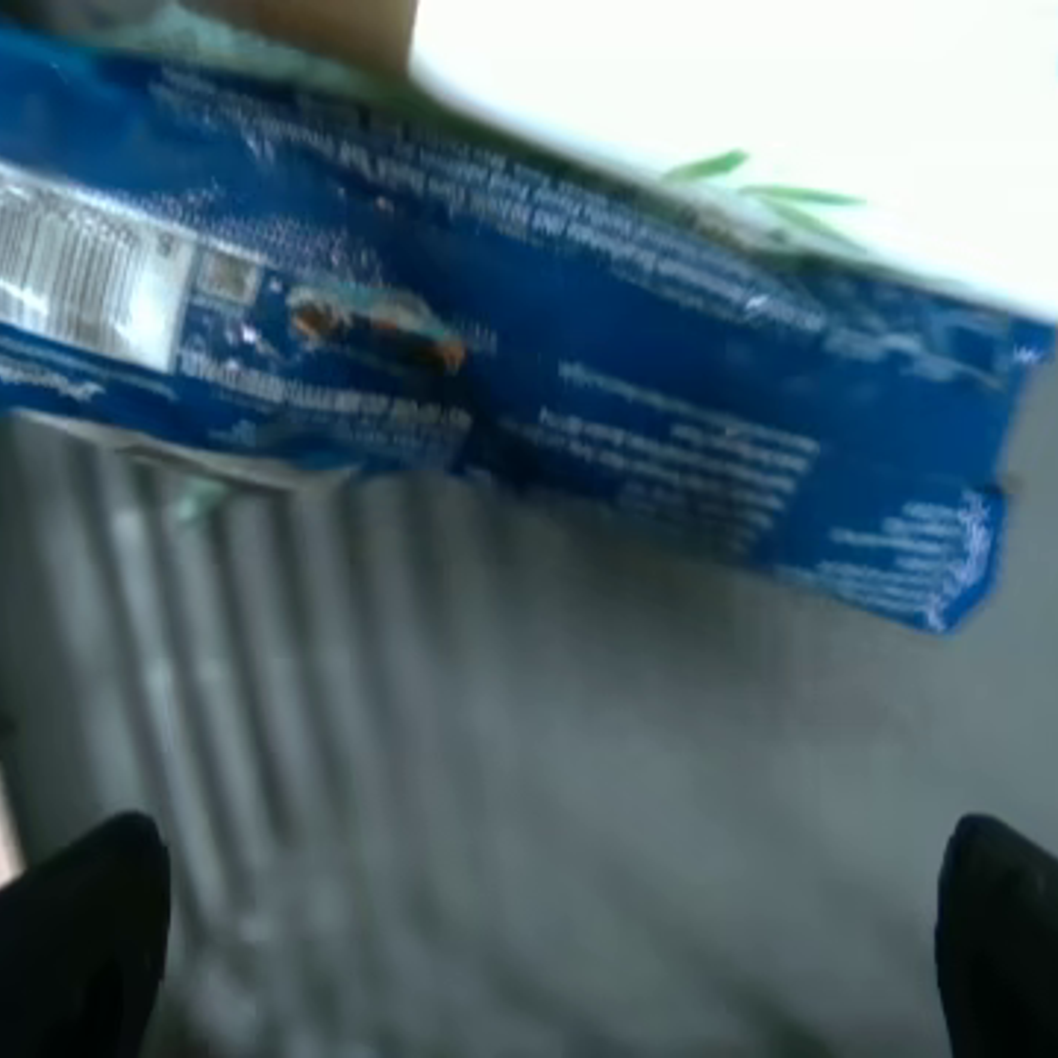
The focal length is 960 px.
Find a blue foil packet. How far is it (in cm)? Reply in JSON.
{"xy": [201, 260], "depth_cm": 11.4}
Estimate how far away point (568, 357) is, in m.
0.12
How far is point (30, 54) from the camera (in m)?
0.11
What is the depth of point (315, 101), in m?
0.12
